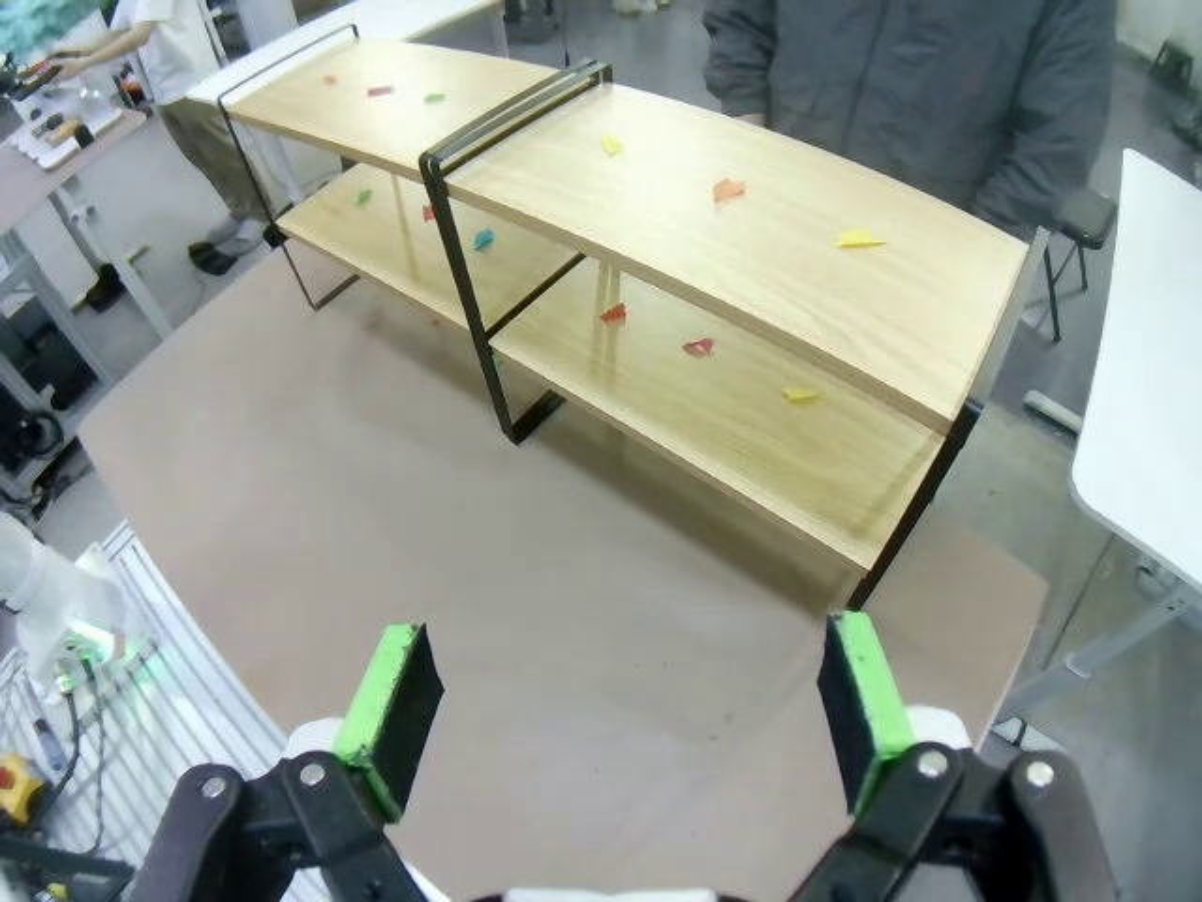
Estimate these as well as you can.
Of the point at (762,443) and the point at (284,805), the point at (284,805) is higher.
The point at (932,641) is 0.0 cm above the tabletop.
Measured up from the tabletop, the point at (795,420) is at 15.9 cm.
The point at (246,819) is 51.4 cm above the tabletop.
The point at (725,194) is 34.0 cm above the tabletop.
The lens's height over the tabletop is 60.9 cm.
